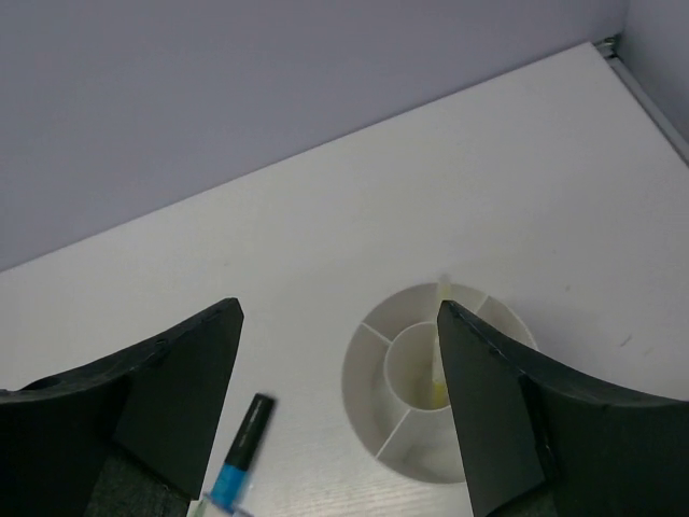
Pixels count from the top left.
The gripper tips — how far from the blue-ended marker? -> I'd put it at 0.349m.
